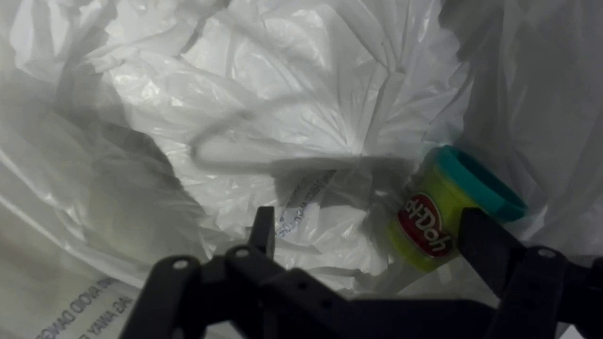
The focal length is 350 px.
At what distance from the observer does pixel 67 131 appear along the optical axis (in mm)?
176

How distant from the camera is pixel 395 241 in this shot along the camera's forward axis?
18.1 cm

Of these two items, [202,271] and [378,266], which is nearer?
[202,271]

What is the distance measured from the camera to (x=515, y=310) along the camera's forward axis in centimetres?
8.1

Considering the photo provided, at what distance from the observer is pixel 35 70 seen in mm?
155

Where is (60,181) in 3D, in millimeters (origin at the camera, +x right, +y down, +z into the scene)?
(-124, 5, 177)

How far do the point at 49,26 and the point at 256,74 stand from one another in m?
0.089

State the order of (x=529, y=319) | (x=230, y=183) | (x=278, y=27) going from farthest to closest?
(x=230, y=183) > (x=278, y=27) > (x=529, y=319)

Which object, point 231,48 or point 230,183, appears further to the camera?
point 230,183

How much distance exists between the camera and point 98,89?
17.0 cm

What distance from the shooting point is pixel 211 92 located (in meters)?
0.177

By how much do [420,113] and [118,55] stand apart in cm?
15.2

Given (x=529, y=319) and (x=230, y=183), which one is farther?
(x=230, y=183)

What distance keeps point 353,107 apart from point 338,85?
0.014 m

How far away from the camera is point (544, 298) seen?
87mm

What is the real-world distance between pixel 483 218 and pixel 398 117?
0.227ft

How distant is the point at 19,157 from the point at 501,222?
9.00 inches

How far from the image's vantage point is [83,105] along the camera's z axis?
0.572 feet

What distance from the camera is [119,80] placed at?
168 millimetres

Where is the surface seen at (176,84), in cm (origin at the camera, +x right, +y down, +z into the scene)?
(-6.4, -4.4, 17.4)

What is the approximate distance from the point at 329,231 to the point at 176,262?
109mm

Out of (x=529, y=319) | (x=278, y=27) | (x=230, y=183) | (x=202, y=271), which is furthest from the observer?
(x=230, y=183)

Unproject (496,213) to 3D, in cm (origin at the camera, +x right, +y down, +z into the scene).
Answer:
(8.5, 1.8, 15.2)
